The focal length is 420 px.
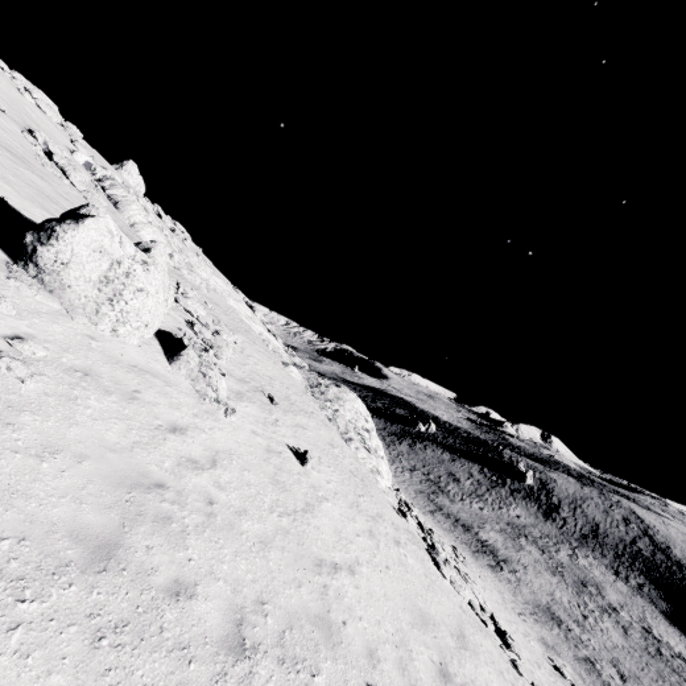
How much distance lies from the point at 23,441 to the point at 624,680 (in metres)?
46.0

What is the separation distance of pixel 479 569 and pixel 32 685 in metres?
42.7

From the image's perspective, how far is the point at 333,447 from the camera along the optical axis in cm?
1824

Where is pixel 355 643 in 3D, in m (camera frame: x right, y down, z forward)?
(0.24, 5.67, 7.65)

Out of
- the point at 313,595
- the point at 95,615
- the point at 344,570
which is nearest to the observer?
the point at 95,615

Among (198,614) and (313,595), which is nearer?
(198,614)

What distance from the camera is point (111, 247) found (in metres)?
9.91

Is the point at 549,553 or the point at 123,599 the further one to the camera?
the point at 549,553

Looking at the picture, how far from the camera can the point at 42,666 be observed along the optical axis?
3.87 m

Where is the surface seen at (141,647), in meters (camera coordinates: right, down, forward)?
(-2.33, 3.54, 4.70)

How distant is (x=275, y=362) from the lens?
23.8m

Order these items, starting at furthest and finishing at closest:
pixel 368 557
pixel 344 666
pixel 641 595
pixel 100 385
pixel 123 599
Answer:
1. pixel 641 595
2. pixel 368 557
3. pixel 100 385
4. pixel 344 666
5. pixel 123 599

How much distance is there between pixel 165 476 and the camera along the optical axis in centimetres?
767

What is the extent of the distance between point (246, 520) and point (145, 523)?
246cm

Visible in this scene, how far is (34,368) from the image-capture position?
733 centimetres

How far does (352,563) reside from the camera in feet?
34.2

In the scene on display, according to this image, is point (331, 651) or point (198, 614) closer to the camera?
point (198, 614)

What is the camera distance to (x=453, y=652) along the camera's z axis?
10542mm

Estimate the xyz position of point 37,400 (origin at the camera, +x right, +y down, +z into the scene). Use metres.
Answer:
(-4.93, 0.95, 6.77)

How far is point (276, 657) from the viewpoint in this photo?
597cm

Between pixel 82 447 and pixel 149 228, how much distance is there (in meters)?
18.6

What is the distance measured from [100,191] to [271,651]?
76.8ft

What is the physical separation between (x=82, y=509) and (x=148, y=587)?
1.41 meters
